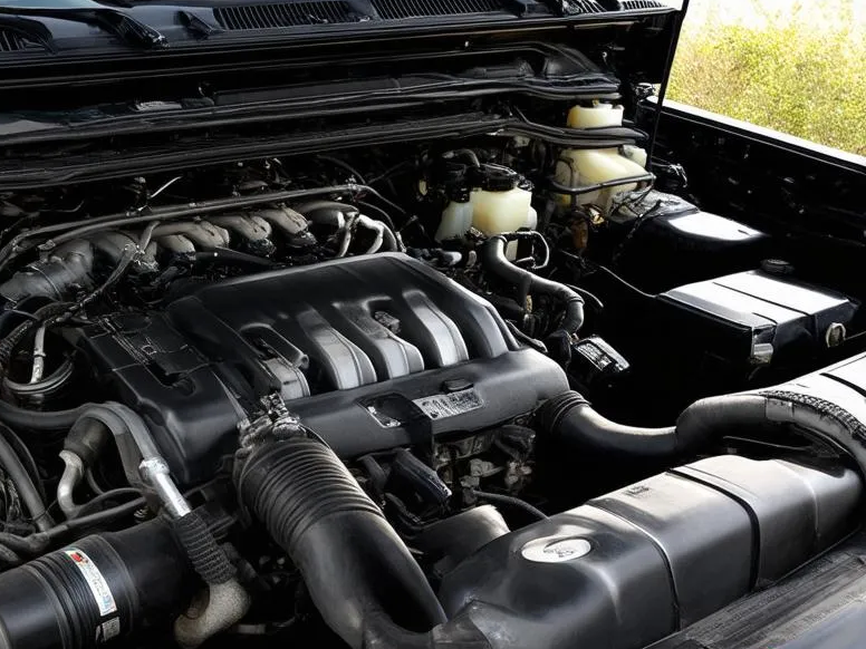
Of pixel (664,399) and pixel (124,73), which one is farther from the camera?
pixel (664,399)

Of pixel (368,583) and the black plastic engine cover located at (320,360), which sits deeper in the scene?
the black plastic engine cover located at (320,360)

the depth at pixel (359,611) in feet?
5.9 ft

Estimate how far the black plastic engine cover located at (320,360) lies from pixel (664,399) in the physical scene. (in feet)
2.4 ft

Estimate the true distance between pixel (124,73) and pixel (359,611). (in feet)
3.0 ft

